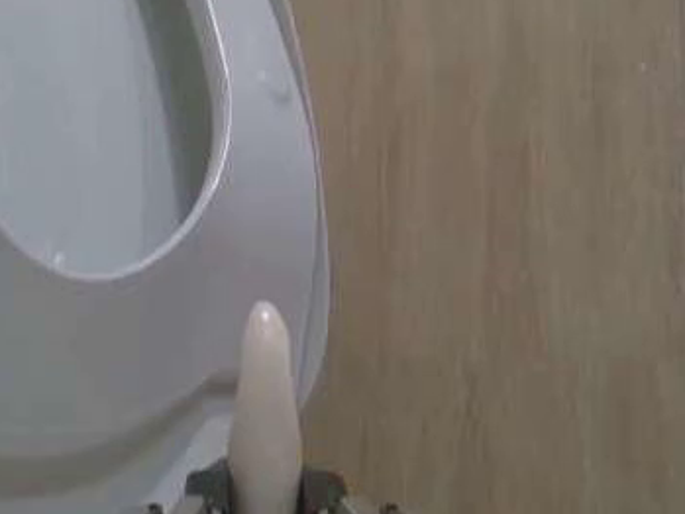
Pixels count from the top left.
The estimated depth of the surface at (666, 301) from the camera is 611 mm.
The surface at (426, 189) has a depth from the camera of 755 mm.
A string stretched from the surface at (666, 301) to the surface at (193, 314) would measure 449 mm.
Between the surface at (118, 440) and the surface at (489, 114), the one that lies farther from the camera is the surface at (489, 114).
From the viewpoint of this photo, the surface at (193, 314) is 354 mm away.
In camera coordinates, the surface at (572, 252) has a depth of 660 mm.
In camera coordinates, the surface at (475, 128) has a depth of 731 mm.
